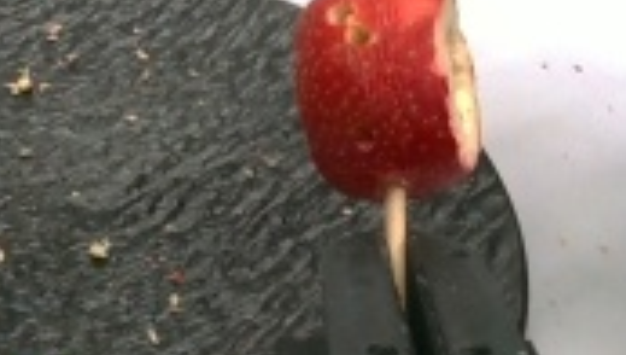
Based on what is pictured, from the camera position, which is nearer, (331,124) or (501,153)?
(331,124)

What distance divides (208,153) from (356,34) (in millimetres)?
130

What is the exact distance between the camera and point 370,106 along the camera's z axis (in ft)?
0.30

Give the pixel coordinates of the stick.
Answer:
(399,222)

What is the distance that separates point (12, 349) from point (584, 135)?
8.16 inches

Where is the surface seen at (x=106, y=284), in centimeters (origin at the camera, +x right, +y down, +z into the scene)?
(-4.7, 2.4, 17.7)

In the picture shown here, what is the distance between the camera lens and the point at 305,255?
0.639 ft

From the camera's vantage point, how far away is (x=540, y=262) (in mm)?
225

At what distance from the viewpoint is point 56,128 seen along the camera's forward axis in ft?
0.70

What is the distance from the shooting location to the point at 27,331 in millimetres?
162

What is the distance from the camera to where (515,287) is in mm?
183

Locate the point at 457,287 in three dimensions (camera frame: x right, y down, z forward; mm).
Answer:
(17, 13, 91)

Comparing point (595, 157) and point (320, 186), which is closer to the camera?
point (320, 186)

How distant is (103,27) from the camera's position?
0.810 feet

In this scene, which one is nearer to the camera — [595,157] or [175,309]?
[175,309]

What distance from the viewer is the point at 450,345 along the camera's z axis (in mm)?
79

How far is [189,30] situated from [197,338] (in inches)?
4.61
